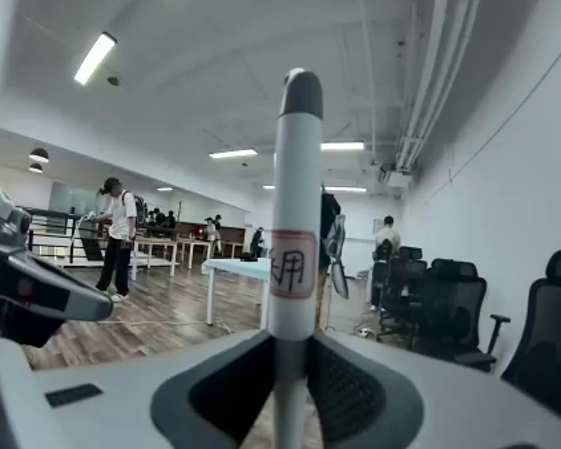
What depth does the camera see the surface at [460, 254] at? (Unit: cm)
I'd say 181 cm.
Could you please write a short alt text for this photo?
A wide-angle view of a bright room with a wooden-look floor, white tables, black office chairs and several people.
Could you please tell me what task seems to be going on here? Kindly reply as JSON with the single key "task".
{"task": "holding an upright white rod with a grey tip in a gripper"}
Distance from the spot located at [293, 193] to the surface at [449, 292]? (Unit: cm)
Approximately 191 cm.
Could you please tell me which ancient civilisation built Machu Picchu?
The Inca
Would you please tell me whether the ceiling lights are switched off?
No, the ceiling lights are on.
